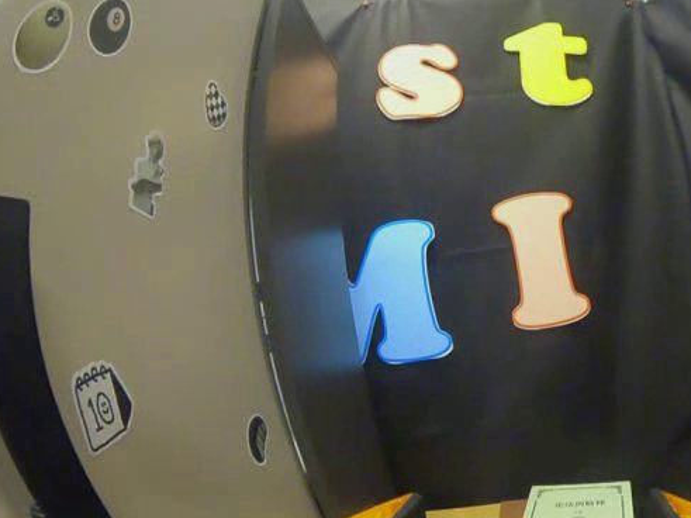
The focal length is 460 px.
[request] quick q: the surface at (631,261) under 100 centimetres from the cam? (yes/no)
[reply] Yes.
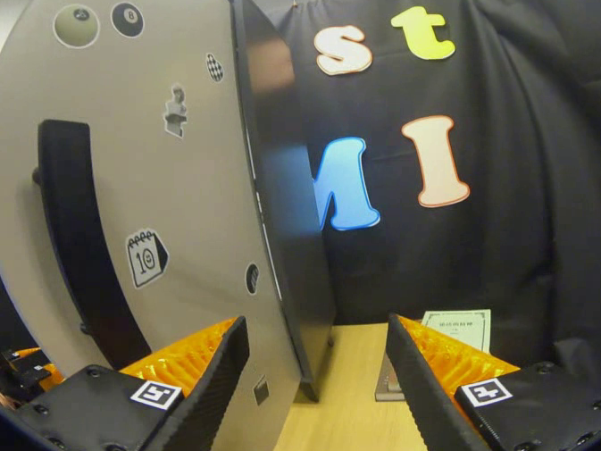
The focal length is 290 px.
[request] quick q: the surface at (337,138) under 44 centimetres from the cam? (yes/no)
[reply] No.
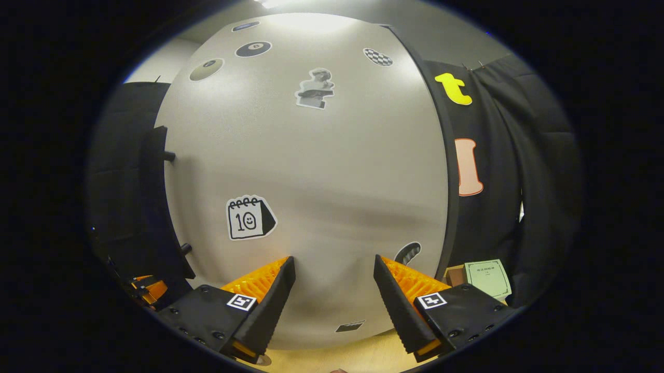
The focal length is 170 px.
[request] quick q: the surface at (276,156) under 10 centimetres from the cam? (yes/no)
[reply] No.
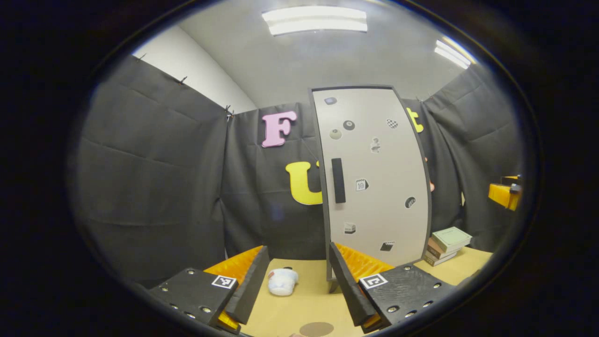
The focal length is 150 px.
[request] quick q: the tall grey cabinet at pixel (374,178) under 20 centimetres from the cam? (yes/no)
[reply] No.
